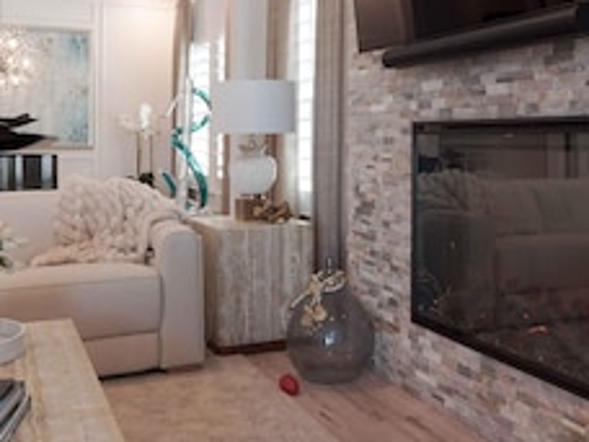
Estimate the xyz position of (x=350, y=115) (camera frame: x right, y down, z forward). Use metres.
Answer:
(0.27, -0.51, 3.78)

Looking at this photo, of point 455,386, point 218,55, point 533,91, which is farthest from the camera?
point 218,55

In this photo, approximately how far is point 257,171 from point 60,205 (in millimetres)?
992

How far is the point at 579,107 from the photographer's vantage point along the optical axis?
2.23m

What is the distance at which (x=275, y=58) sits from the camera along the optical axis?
4.75 m

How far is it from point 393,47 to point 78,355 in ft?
5.26

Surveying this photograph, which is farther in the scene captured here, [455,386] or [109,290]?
[109,290]

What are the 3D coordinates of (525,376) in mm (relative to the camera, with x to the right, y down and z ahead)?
(751, 495, 2575)

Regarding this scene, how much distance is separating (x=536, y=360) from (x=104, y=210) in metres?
2.28

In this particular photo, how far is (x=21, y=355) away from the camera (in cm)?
237

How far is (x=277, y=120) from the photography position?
4012mm

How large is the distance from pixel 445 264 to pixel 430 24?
918 millimetres

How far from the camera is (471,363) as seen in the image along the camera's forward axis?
9.47ft

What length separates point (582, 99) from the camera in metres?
2.22

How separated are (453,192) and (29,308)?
1.80 m

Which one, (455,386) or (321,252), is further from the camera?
(321,252)

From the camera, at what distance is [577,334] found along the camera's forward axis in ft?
7.62

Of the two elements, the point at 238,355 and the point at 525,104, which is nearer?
the point at 525,104

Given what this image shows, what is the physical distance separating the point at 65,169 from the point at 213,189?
2.41 meters

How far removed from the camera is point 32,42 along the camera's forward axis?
7824mm

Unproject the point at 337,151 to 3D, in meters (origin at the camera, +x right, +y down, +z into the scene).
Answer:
(0.22, -0.35, 3.96)

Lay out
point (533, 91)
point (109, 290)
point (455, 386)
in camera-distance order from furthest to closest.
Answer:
point (109, 290) > point (455, 386) > point (533, 91)

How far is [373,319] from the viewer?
3621 mm
